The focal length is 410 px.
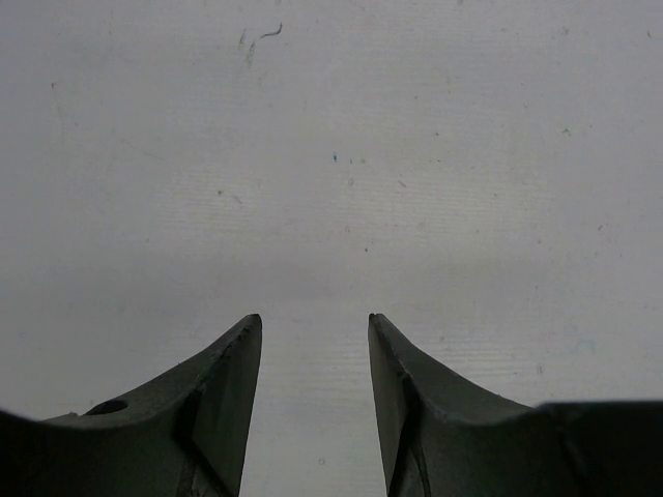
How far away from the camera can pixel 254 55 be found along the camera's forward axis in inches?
10.21

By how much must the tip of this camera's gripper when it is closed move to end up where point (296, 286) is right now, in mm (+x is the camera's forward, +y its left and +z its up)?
(116, 19, 2)

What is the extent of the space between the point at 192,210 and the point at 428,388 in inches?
8.59

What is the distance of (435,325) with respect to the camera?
0.885 feet

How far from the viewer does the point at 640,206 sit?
0.276 metres

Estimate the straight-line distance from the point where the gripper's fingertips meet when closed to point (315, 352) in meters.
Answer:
0.125

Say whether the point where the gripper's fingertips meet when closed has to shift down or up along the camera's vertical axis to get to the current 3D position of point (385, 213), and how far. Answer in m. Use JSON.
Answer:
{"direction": "up", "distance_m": 0.049}

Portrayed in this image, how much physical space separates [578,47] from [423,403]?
299 mm

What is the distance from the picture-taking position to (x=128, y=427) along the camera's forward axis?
50 mm

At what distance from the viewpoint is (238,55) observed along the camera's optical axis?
0.259m

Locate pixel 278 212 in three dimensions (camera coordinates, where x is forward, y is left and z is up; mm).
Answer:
(263, 39, 25)

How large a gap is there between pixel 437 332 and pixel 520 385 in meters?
0.069

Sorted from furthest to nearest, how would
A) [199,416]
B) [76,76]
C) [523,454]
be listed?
[76,76]
[199,416]
[523,454]

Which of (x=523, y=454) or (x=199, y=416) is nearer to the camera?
(x=523, y=454)

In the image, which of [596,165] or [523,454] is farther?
[596,165]

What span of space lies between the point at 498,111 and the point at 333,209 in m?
0.130

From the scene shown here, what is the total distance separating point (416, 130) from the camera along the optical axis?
0.266 m

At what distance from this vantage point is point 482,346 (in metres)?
0.272

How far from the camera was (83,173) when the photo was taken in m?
0.255

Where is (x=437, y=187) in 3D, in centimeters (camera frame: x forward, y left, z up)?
(26.8, -6.6, 4.2)

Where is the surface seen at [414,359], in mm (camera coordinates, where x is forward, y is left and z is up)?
(98, -19, -26)

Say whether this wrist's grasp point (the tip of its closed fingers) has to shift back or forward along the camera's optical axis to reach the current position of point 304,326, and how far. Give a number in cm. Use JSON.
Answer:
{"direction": "forward", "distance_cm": 11.7}

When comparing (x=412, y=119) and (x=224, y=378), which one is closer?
(x=224, y=378)

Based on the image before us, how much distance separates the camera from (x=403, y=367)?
0.304 feet

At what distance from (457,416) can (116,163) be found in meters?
0.266

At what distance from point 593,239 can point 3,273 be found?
0.389 meters

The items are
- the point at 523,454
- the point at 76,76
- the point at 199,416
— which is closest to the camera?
the point at 523,454
